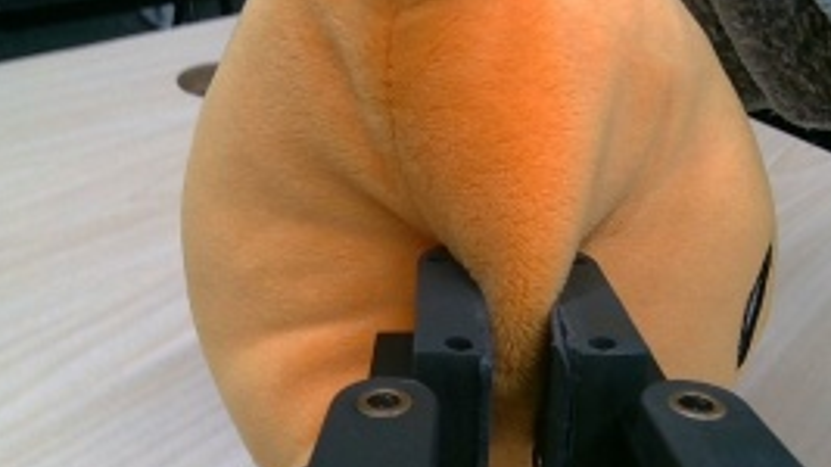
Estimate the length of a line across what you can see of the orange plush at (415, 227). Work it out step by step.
Actual size ≈ 9.6 cm
Edges: (185, 227), (773, 227)
Size in pixels = 773 - 185 = 588 px
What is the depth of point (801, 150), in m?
0.41
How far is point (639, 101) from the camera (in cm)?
8.9
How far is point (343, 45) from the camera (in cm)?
8.2
